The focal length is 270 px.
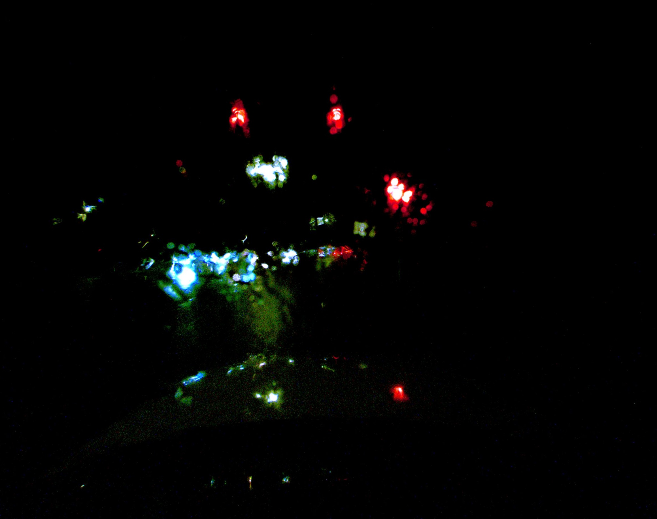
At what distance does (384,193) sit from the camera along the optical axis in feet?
31.7

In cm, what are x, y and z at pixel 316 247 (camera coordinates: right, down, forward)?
(-318, -308, 7078)

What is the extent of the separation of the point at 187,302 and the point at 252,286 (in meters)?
4.05

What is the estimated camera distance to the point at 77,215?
26159 millimetres

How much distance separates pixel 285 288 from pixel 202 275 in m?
9.71

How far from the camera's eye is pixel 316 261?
70780 mm

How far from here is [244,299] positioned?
8.81 metres

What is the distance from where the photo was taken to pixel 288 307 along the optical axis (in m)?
7.65

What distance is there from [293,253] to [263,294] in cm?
4700

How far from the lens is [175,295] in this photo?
9775 millimetres

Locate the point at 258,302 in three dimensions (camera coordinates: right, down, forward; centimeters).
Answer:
(-207, 126, 810)

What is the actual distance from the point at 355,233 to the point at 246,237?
31.7 ft

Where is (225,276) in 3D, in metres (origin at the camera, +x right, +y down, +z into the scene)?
(-7.26, 1.14, 19.32)

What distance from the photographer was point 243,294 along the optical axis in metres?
9.64

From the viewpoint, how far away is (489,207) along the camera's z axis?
16.8ft

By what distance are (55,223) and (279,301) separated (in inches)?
1161

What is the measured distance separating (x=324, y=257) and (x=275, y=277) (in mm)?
54580

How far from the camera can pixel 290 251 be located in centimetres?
5631
